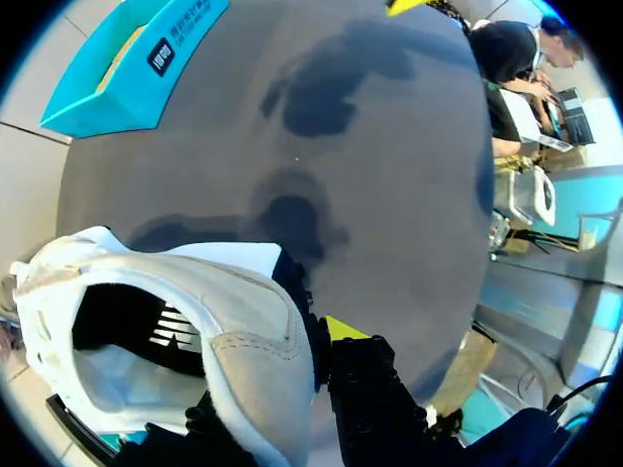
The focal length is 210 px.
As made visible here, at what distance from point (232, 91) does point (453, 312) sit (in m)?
0.539

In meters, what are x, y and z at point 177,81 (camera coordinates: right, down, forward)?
(-0.233, -0.270, 0.247)

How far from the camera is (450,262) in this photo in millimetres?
310

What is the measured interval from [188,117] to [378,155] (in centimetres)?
29.7

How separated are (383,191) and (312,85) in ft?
0.645

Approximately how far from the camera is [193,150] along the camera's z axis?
0.260 m

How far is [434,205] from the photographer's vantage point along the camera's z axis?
301mm

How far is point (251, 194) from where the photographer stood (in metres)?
0.272

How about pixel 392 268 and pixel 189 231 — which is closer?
pixel 189 231

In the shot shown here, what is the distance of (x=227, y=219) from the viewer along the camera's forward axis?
27.1 cm

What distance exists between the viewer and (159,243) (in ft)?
0.854

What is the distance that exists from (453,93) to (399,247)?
35.6 cm

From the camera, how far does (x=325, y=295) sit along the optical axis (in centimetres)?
29.0

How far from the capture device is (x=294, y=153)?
0.275 m

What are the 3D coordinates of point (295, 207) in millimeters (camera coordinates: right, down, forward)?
(-21, -35, 279)

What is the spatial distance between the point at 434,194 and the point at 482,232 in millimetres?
145

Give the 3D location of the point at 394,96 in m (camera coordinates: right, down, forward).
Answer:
(0.140, -0.231, 0.286)

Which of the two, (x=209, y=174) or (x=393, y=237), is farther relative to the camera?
(x=393, y=237)

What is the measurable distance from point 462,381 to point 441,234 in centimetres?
207.9

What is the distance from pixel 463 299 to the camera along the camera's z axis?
31.9 cm
